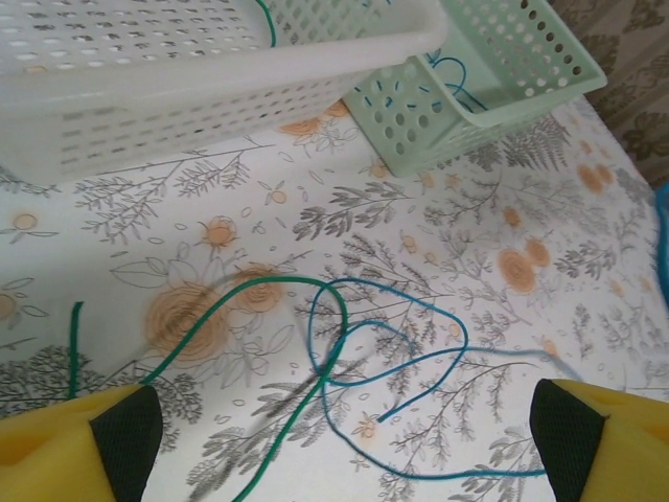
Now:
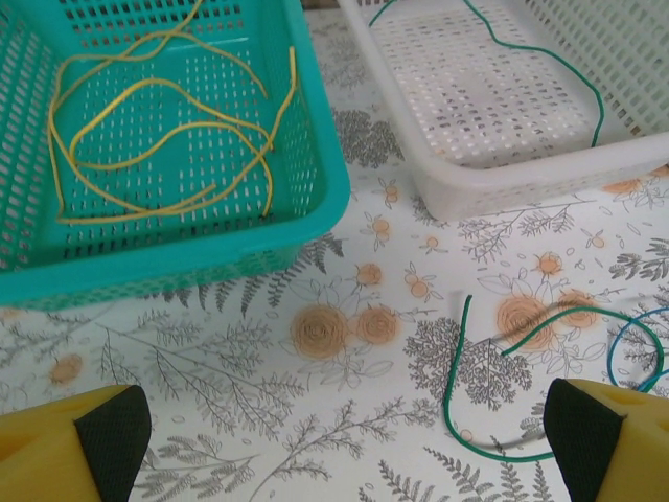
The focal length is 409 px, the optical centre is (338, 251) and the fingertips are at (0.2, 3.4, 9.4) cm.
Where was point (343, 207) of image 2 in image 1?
out of view
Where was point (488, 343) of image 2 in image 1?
[132, 369]
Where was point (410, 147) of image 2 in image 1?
out of view
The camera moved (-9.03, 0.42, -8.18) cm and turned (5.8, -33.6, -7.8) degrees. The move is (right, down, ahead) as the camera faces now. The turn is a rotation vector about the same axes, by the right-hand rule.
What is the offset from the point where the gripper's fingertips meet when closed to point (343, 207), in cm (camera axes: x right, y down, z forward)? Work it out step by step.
Match in image 1: out of view, so can't triangulate
Estimated depth ≈ 21.2 cm
Right of the camera = (x − centre x) × depth / focal length = (343 − 338) × 21.2 / 409 = 0.3 cm
Down from the camera = (y − centre y) × depth / focal length = (207 − 251) × 21.2 / 409 = -2.3 cm
From the fingertips = (right, down, depth) − fingertips = (0.3, -2.3, 21.2) − (0.2, 3.4, 9.4) = (0.1, -5.7, 11.8) cm
Would the fingertips close on that exact spot? no
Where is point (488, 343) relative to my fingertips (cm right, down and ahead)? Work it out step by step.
Match in image 1: (132, 369)
Lens distortion: small
Corrected for the turn = (132, 369) rotated by (-5.8, 33.6, 7.8) degrees = (369, 389)
Parallax in x = 369 − 488 = -119 px
Pixels from centre = 369 − 338 = 31 px
Depth = (focal length × move right − pixels from centre × move ahead) / parallax = (409 × (-9.03) − 31 × (-8.18)) / (-119) = (-3693.27 − (-253.58)) / (-119) = -3439.69 / (-119) = 28.9 cm
Right of the camera = (x − centre x) × depth / focal length = (488 − 338) × 28.9 / 409 = 10.6 cm
Down from the camera = (y − centre y) × depth / focal length = (343 − 251) × 28.9 / 409 = 6.5 cm
From the fingertips = (right, down, depth) − fingertips = (10.6, 6.5, 28.9) − (0.2, 3.4, 9.4) = (10.4, 3.1, 19.5) cm
Would the fingertips close on that exact spot? no
